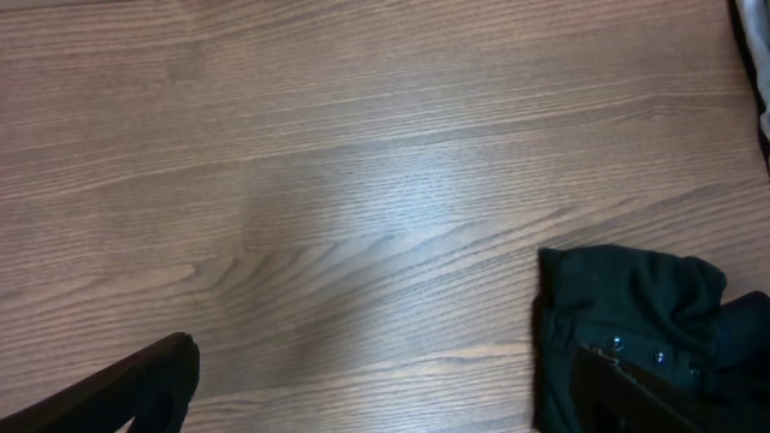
* **the cloth @ column 629, row 302 L-R distance from jaws (inches):** right: 9.0
* **the cloth @ column 629, row 302 forward offset from fingertips along the approach axis (inches):** 8.7
